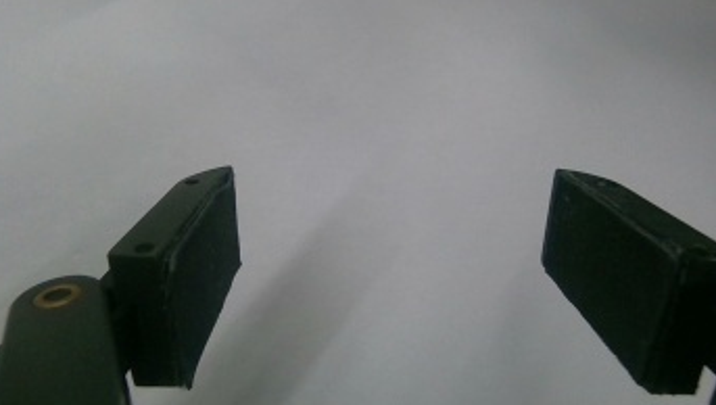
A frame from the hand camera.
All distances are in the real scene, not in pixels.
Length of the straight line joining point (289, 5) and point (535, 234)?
approx. 15.0 cm
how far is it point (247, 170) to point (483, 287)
approx. 9.4 cm
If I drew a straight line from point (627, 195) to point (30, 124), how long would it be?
approx. 17.8 cm
